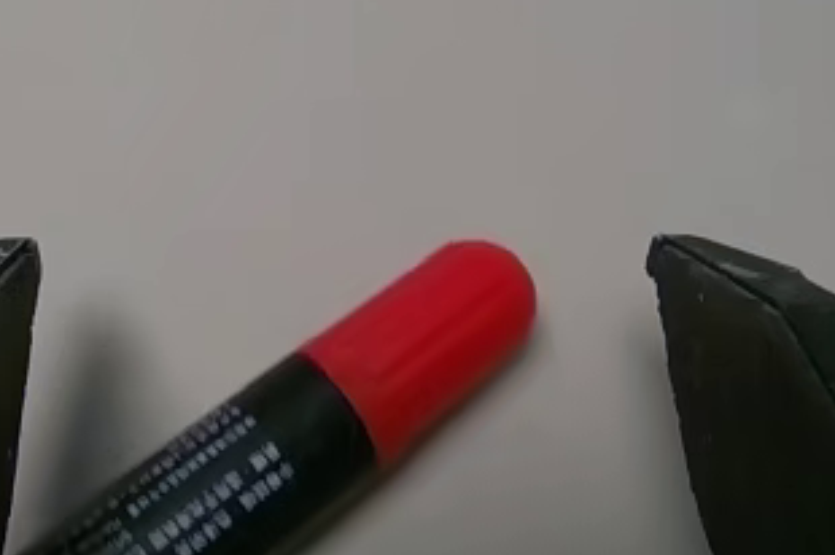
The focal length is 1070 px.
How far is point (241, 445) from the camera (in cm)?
12.0
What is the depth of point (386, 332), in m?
0.130
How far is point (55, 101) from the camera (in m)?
0.156
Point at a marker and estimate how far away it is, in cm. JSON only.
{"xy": [181, 532], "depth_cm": 11.5}
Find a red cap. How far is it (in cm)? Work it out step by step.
Pixel: (437, 330)
Endpoints: (394, 283), (473, 393)
Apparent size = √((473 - 394)² + (393 - 283)²) = 135 px
True size ≈ 1.7 cm
Depth = focal length × true size / apparent size = 1070 × 1.7 / 135 = 13.5 cm
